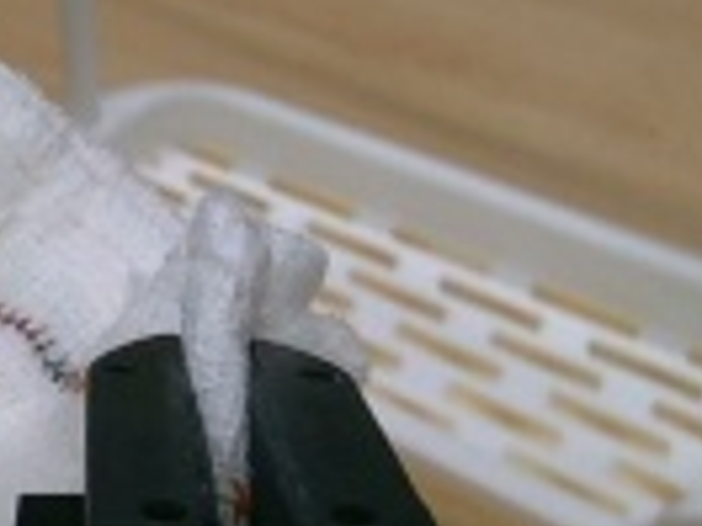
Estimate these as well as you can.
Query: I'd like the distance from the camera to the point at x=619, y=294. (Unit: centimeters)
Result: Its depth is about 23.9 centimeters.
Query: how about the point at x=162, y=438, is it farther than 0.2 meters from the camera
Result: Nope
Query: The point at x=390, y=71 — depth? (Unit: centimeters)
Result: Close to 33.4 centimeters.
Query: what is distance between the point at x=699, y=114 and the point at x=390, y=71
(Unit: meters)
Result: Around 0.079 meters.
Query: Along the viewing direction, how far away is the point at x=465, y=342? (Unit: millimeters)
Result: I'd say 230 millimeters.
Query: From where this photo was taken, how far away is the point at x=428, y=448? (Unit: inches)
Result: That's 8.0 inches.
